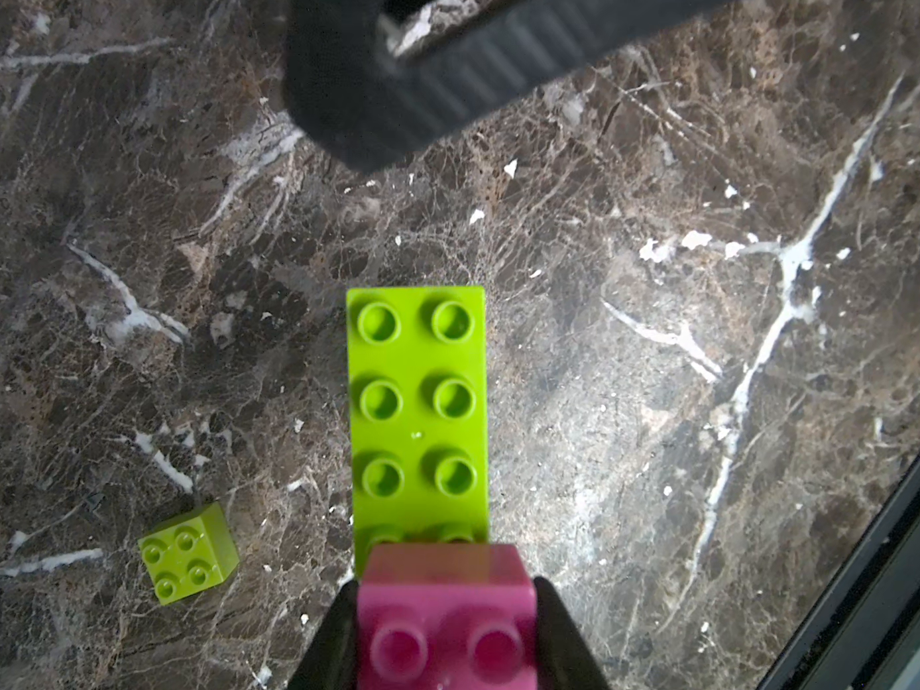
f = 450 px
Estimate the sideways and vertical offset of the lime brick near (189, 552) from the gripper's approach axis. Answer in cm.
11.3 cm to the left / 8.3 cm down

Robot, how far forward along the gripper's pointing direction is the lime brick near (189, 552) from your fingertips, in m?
approx. 0.080 m

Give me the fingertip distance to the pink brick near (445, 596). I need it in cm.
approx. 2.6 cm

